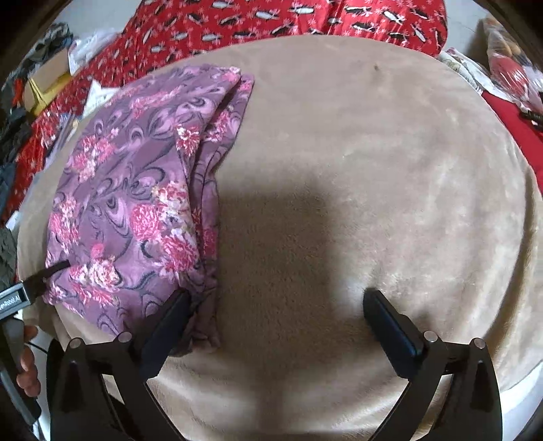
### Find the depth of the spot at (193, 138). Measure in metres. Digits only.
0.104

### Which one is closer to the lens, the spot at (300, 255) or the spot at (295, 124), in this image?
spot at (300, 255)

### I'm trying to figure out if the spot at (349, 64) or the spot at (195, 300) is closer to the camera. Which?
spot at (195, 300)

